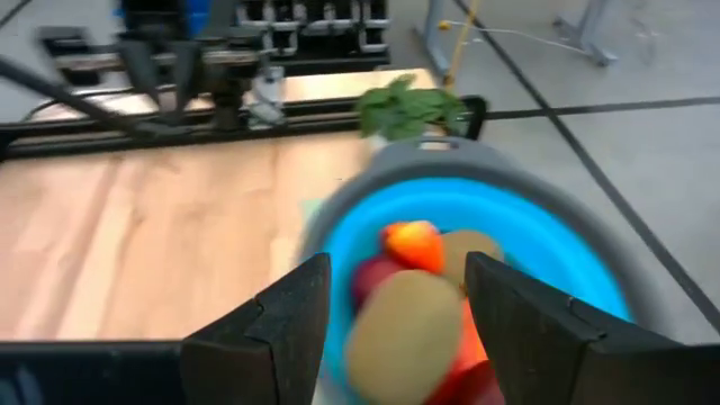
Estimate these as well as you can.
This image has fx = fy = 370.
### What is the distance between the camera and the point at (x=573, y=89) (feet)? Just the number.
7.7

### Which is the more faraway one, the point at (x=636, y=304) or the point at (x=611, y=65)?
point at (x=611, y=65)

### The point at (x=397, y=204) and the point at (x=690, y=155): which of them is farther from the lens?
point at (x=690, y=155)

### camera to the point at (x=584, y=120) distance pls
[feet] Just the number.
7.0

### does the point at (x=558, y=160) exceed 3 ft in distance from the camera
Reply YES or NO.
YES.

